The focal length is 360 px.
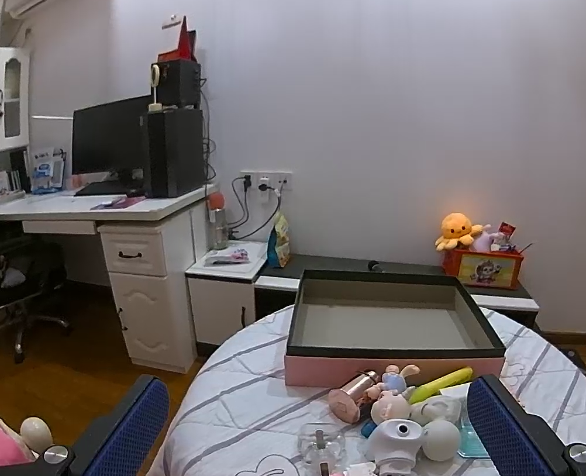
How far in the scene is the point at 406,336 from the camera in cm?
51.0

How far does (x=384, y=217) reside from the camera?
5.233 feet

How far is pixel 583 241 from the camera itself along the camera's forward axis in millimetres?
1392

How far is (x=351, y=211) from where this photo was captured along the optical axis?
5.306ft

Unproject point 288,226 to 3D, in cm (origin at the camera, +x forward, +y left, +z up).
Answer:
(169.7, 2.1, 5.4)

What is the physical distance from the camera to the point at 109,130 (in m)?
1.572

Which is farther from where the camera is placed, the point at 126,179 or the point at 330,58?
the point at 126,179

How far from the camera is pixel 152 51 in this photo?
1585 millimetres

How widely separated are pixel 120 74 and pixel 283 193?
3.714 feet

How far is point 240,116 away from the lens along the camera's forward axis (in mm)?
1598

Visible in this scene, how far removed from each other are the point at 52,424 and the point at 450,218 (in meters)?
1.841

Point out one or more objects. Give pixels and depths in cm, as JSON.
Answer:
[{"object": "office chair", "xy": [20, 280], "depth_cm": 139.8}, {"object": "monitor", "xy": [113, 146], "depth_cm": 158.8}, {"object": "orange plush", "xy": [458, 231], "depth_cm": 136.7}, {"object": "rose-gold bottle", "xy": [353, 392], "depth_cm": 35.0}, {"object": "yellow marker", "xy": [441, 383], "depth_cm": 36.0}, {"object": "grey ball", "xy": [441, 438], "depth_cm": 28.6}]

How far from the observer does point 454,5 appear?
4.120 feet

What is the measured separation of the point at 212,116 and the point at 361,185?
77.0 cm

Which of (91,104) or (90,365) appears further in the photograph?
(91,104)

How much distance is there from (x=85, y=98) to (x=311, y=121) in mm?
1335

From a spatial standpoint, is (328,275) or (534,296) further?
(534,296)

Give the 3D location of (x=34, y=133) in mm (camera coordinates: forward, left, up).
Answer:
(1883, 1722, 741)
